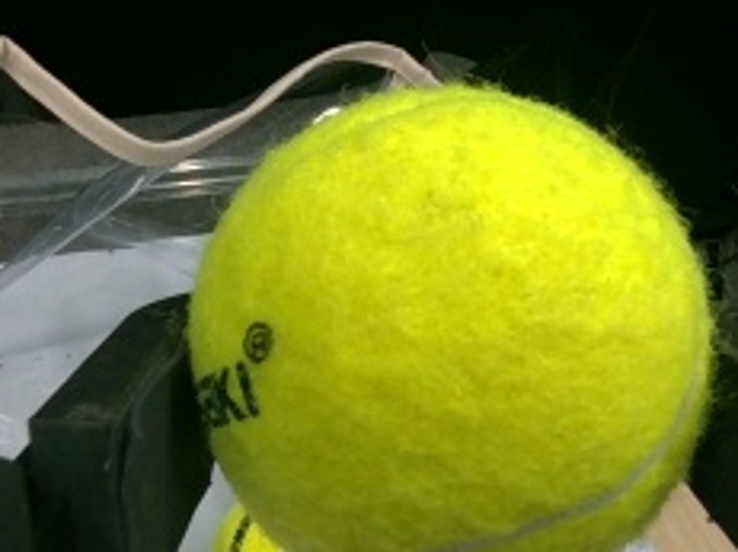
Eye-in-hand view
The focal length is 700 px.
**Checking: how far is point column 253, row 279 from my camera right now, in millimetres? A rough figure will do. Number only.**
75

**How far away from the viewer does point column 573, row 429 sit, in millimetres? A rough figure will do. Number only.**
65

**Tell me whether point column 250, row 14 is closer to the camera than point column 413, row 365.**
no

